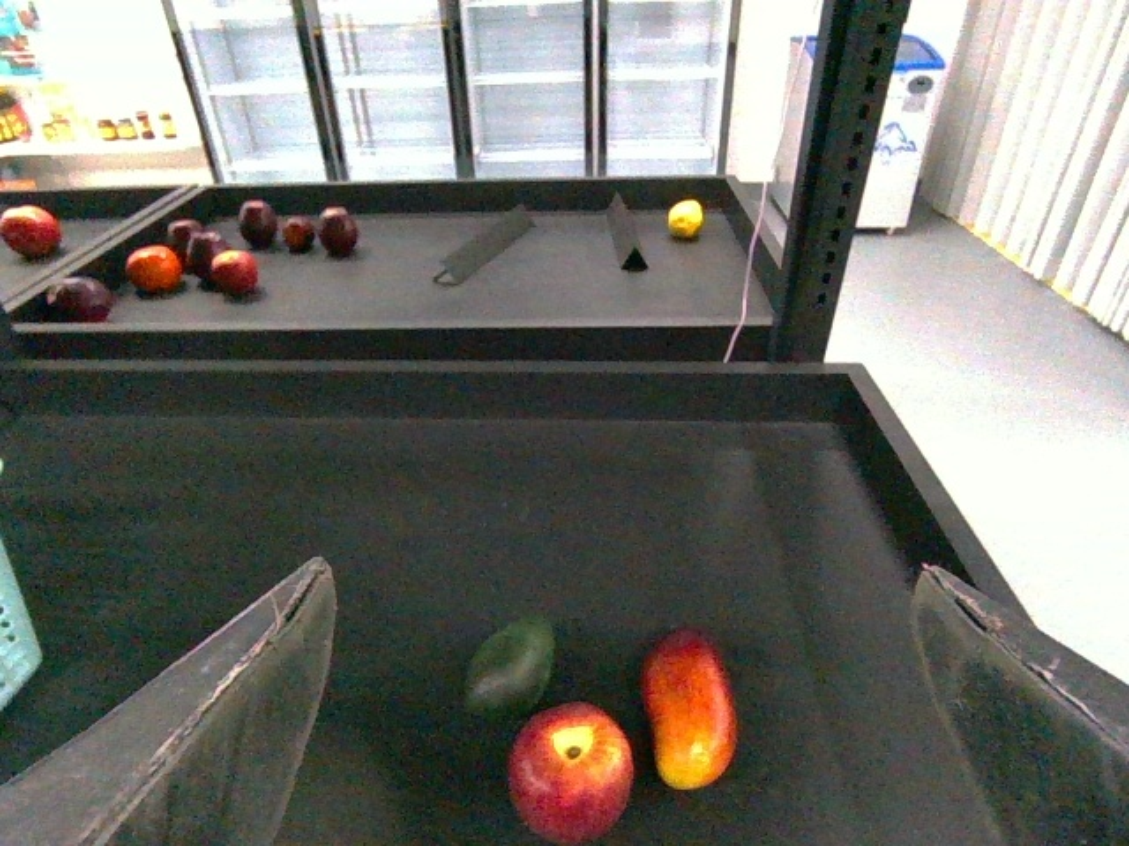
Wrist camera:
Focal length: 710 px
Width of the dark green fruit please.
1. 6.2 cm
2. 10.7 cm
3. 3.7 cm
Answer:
1.
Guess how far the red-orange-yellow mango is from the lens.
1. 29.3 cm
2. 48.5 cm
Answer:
2.
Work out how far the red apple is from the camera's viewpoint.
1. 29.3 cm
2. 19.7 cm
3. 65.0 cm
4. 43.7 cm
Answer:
4.
